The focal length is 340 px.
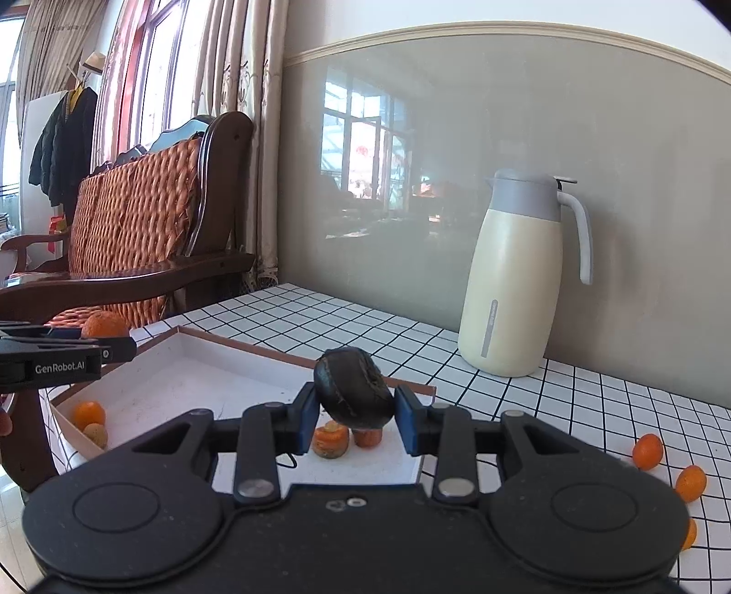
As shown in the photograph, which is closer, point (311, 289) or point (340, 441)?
point (340, 441)

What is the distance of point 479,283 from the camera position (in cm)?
43.5

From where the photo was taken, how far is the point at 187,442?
0.228 feet

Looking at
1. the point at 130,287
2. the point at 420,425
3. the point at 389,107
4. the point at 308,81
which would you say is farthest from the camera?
the point at 308,81

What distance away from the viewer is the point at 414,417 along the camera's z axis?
0.329 ft

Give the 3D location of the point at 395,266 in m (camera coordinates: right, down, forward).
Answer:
(0.075, -0.085, 0.658)

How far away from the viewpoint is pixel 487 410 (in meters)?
0.37

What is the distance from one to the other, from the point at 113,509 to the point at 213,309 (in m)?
0.61

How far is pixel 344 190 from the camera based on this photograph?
683mm

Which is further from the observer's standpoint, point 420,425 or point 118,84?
point 118,84

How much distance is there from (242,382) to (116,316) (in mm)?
194

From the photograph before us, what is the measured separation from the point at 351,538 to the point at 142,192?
1.09 metres

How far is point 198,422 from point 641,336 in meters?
0.61

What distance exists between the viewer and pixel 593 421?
332 mm

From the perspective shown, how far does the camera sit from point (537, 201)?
0.37 m

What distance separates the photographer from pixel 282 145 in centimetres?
74.9

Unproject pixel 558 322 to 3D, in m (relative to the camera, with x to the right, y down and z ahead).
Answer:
(0.335, 0.020, 0.498)

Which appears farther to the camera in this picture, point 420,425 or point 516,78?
point 516,78

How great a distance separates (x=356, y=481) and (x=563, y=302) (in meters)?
0.44

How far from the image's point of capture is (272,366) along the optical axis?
377 mm

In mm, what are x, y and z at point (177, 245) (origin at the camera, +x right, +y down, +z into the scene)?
(-405, -147, 687)

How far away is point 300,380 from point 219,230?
50.8 centimetres

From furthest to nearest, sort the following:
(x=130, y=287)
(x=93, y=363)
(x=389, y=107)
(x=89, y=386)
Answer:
(x=389, y=107) > (x=130, y=287) > (x=89, y=386) > (x=93, y=363)
